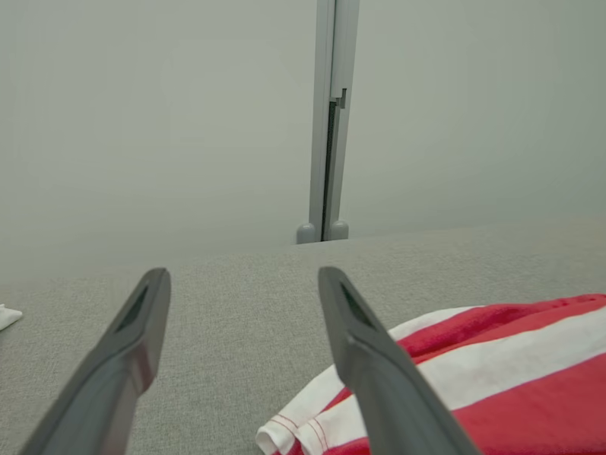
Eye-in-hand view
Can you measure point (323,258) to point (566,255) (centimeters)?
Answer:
Around 27 cm
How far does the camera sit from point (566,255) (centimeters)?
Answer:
Around 45 cm
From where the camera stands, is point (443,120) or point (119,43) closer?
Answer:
Point (119,43)
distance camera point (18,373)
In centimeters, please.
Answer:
Around 26 cm
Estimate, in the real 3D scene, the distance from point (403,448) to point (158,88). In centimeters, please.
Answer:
Around 68 cm
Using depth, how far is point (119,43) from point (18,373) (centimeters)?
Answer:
Around 53 cm
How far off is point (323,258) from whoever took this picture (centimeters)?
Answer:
Around 43 cm
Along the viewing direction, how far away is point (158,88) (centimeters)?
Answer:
Around 62 cm
